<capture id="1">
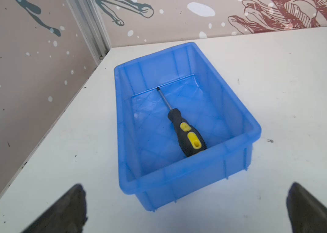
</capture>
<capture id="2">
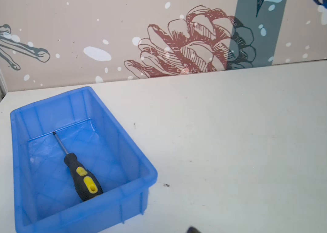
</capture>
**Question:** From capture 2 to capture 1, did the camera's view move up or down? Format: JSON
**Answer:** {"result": "down"}

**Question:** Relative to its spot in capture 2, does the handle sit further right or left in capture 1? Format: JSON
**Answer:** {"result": "right"}

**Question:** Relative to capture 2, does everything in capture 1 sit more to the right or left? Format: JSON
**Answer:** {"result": "right"}

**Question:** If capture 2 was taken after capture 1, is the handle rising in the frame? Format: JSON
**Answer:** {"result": "no"}

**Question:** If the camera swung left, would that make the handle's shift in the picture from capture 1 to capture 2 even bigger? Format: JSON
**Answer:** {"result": "no"}

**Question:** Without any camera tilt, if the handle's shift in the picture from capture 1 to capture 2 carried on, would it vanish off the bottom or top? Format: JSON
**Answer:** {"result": "bottom"}

